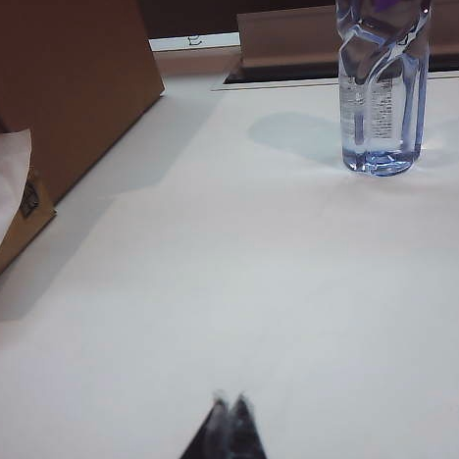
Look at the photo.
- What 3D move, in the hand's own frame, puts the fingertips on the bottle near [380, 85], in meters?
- right by 0.075 meters; up by 0.006 meters; forward by 0.253 meters
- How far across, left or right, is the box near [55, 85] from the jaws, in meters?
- left by 0.181 meters
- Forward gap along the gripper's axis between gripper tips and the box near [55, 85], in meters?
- around 0.315 meters
